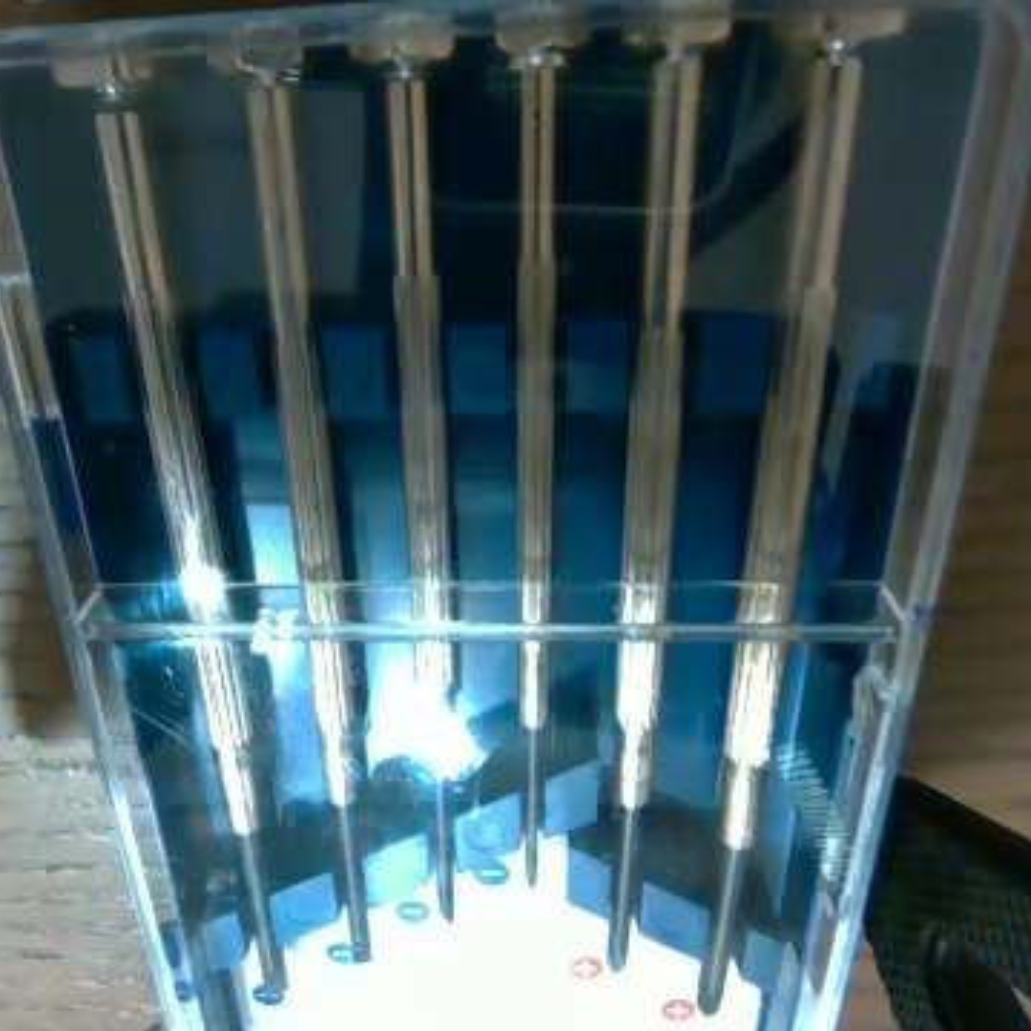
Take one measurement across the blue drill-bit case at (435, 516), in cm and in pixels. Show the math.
Actual size ≈ 8.0 cm
Opposite edges: (38, 516), (952, 516)
Size in the image = 952 - 38 = 914 px
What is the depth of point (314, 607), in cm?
8.6
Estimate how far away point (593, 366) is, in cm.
7.4
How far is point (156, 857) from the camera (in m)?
0.099
